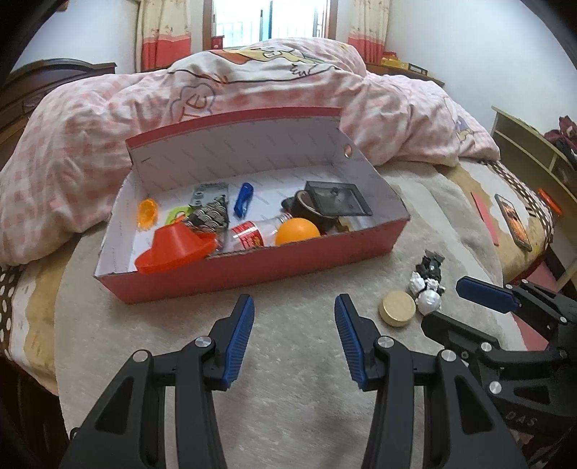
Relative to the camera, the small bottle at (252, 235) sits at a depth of 7 inches.
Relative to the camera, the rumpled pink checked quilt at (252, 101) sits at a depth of 10 inches.
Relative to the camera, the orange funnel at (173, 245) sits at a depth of 5 inches.
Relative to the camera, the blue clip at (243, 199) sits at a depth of 9 inches.
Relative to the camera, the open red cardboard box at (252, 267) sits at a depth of 6 inches.
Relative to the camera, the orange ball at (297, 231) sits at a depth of 7 inches.
